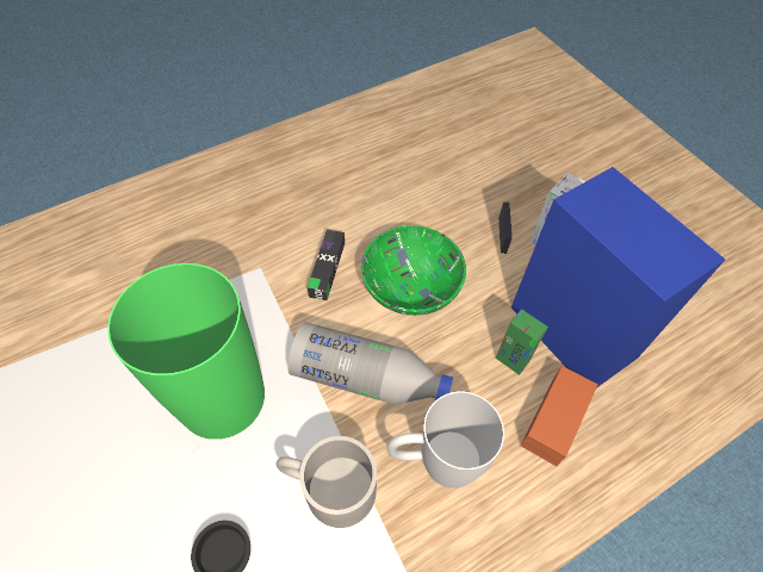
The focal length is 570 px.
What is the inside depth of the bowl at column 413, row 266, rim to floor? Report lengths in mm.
46 millimeters.

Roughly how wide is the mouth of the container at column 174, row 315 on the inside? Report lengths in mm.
109 millimeters.

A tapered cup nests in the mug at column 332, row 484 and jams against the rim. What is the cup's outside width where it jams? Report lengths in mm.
65 millimeters.

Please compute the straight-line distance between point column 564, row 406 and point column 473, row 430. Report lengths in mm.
101 millimeters.

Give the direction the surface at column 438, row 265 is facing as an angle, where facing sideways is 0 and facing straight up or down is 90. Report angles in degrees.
47°.

